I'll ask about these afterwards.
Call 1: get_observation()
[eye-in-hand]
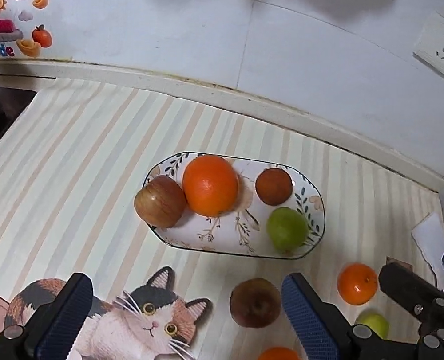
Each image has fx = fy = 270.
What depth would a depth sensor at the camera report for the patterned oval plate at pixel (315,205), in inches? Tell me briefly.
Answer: Somewhere near 16.4 inches.
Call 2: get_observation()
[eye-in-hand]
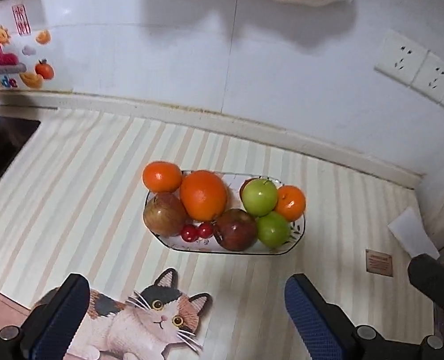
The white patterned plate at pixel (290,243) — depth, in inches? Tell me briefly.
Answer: 17.2 inches, roughly.
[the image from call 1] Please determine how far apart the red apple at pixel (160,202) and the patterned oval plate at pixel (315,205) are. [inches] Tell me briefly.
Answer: Roughly 9.6 inches.
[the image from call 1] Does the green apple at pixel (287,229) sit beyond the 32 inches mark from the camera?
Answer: No.
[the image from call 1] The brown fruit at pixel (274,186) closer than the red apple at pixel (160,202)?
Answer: No.
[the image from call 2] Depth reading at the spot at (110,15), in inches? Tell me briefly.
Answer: The spot at (110,15) sits about 16.6 inches away.
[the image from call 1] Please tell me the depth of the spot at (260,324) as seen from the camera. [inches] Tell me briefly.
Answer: Around 11.4 inches.
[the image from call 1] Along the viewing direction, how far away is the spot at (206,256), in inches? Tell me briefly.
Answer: The spot at (206,256) sits about 14.5 inches away.
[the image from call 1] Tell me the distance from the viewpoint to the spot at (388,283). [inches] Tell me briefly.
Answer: Maybe 4.9 inches.
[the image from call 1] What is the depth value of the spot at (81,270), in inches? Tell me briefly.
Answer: It's 12.9 inches away.
